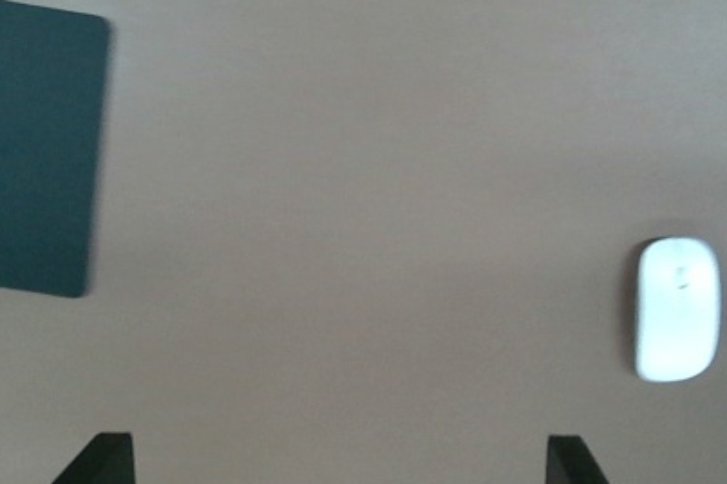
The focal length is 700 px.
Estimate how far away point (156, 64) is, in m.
0.49
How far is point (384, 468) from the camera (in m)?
0.56
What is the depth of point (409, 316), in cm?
53.4
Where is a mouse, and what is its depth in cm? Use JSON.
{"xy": [677, 289], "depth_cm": 50.9}
